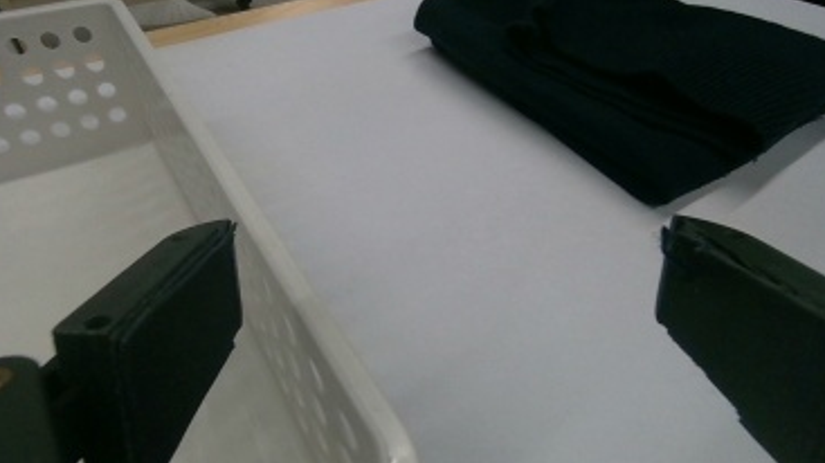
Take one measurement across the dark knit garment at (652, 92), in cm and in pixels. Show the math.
Physical size ≈ 24.9 cm
Endpoints: (419, 8), (780, 138)
Size in the image = sqrt((780 - 419)^2 + (138 - 8)^2) = 384 px
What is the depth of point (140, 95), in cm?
26.4
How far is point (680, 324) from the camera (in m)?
0.09
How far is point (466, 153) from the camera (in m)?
0.30
